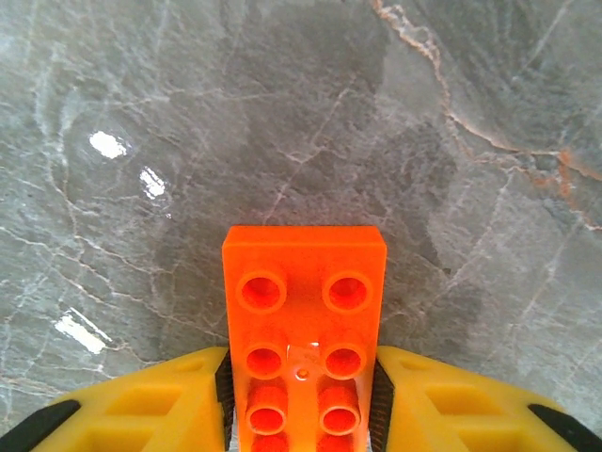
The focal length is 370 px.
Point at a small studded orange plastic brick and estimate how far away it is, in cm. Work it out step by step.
Position in the image: (304, 284)
Edges: (229, 339), (376, 339)
Apparent size = 376 − 229 = 147 px
Physical size ≈ 3.1 cm
Distance from the camera = focal length × physical size ÷ apparent size = 370 × 3.1 ÷ 147 = 7.8 cm
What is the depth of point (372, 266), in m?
0.07
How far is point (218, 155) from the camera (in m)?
0.07
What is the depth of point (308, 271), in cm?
7.2
